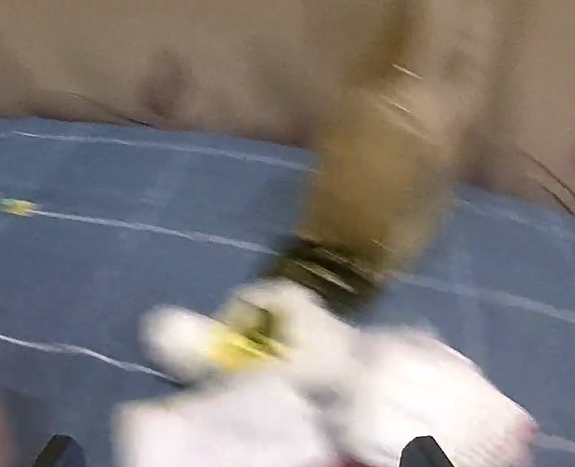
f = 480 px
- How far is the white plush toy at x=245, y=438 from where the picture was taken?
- approx. 185 mm
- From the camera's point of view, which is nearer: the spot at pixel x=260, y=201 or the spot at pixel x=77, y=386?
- the spot at pixel x=77, y=386
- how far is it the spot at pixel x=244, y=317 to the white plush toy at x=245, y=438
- approx. 72 mm
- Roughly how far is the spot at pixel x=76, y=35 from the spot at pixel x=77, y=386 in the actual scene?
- approx. 365 mm
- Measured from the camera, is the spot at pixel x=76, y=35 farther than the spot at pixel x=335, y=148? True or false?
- true
